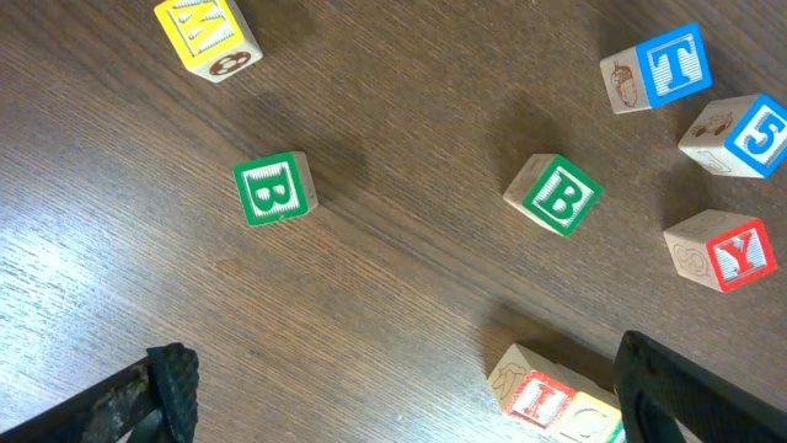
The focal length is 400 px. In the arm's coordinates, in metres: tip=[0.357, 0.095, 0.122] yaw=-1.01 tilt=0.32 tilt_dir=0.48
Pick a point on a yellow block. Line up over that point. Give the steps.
Yellow block: pixel (203, 31)
Going straight down, the gripper lands at: (385, 250)
Gap right in the image ≈ -0.081 m
Gap up in the image ≈ 0.105 m
Image right, in the arm's axes = (cos(yaw), sin(yaw)) = (cos(-1.01), sin(-1.01)) = (0.532, -0.847)
Image up, in the arm's axes = (-sin(yaw), cos(yaw)) = (0.847, 0.532)
Move = gap right × image right + gap up × image up = -0.081 × (0.532, -0.847) + 0.105 × (0.847, 0.532) = (0.046, 0.124) m
Target = tip + move = (0.357, 0.095) + (0.046, 0.124) = (0.403, 0.219) m
Length of the move = √(0.046² + 0.124²) = 0.132 m
Already lined up (within 0.02 m)? 0.132 ≥ 0.02, so no
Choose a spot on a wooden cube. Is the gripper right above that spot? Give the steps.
Wooden cube: pixel (733, 142)
Going straight down, the gripper lands at: (385, 250)
Gap right in the image ≈ 0.167 m
Gap up in the image ≈ 0.061 m
Image right, in the arm's axes = (cos(yaw), sin(yaw)) = (cos(-1.01), sin(-1.01)) = (0.532, -0.847)
Image up, in the arm's axes = (-sin(yaw), cos(yaw)) = (0.847, 0.532)
Move = gap right × image right + gap up × image up = 0.167 × (0.532, -0.847) + 0.061 × (0.847, 0.532) = (0.141, -0.109) m
Target = tip + move = (0.357, 0.095) + (0.141, -0.109) = (0.498, -0.014) m
Length of the move = √(0.141² + (-0.109)²) = 0.178 m
Lined up (within 0.02 m)? 0.178 ≥ 0.02, so no
